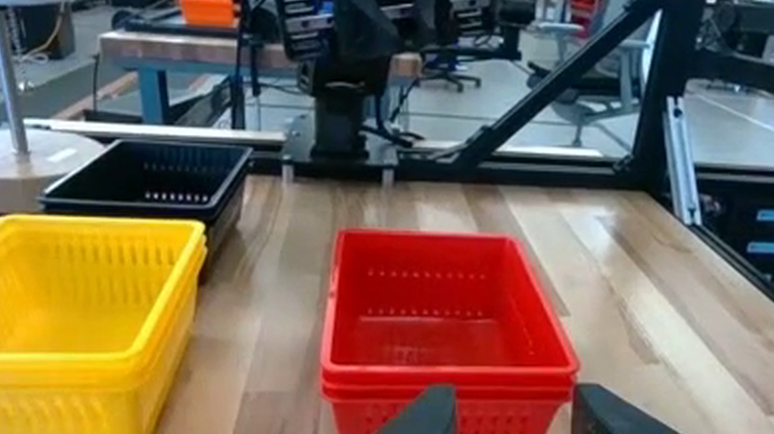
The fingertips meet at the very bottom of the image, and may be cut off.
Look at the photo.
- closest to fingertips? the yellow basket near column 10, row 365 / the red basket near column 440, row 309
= yellow basket
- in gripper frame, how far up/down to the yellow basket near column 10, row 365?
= down by 2.2 inches
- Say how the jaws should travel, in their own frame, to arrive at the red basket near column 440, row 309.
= left by 1.1 inches / down by 3.9 inches / forward by 12.5 inches
